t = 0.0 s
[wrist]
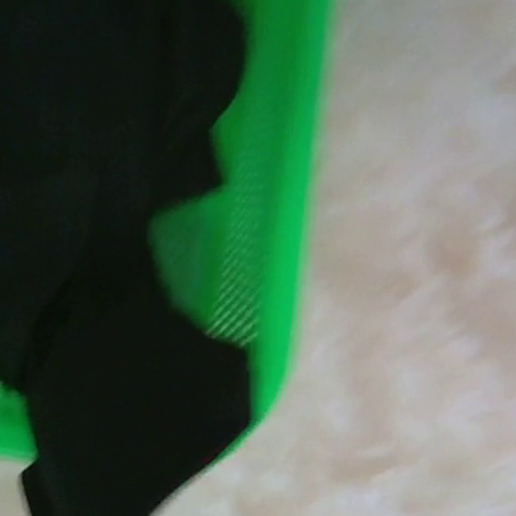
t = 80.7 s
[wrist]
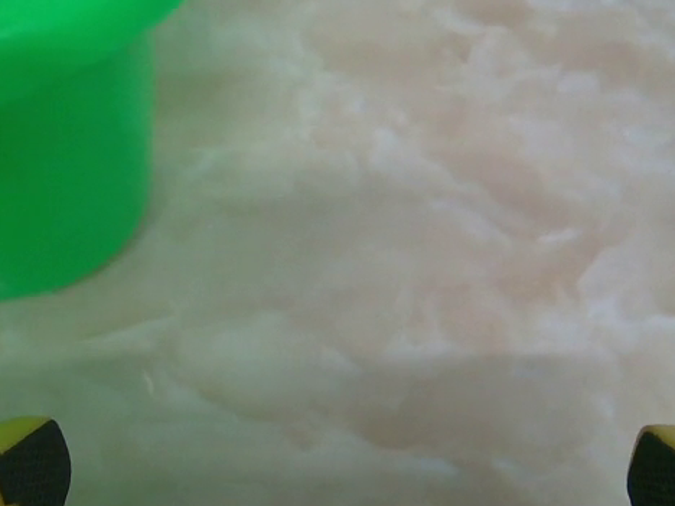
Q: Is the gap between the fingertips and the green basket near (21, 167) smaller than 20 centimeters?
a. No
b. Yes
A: b
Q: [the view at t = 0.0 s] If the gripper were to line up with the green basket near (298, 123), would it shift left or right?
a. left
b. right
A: b
